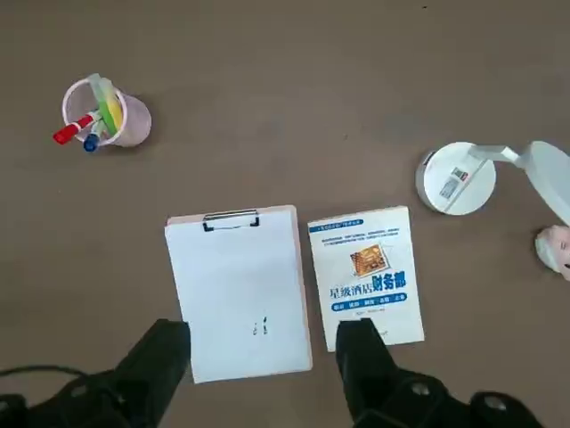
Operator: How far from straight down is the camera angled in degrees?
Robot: 8
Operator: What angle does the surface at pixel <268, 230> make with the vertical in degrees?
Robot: 89
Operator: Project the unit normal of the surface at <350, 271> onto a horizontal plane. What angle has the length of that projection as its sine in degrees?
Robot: 2
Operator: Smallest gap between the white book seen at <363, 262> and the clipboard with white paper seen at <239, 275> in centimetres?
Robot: 1.8
